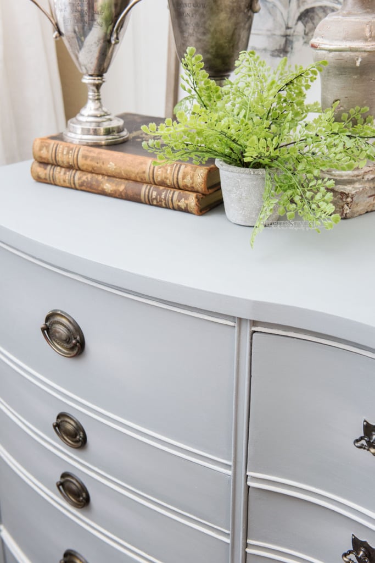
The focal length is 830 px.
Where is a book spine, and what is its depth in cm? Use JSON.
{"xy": [122, 164], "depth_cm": 119.9}
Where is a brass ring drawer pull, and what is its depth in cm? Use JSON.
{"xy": [63, 334], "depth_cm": 112.5}
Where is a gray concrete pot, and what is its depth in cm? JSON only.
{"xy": [242, 193], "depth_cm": 108.6}
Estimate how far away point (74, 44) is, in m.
1.257
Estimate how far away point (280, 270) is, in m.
1.011
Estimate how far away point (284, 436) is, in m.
1.019
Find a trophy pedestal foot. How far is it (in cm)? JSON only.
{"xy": [96, 131], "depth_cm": 127.6}
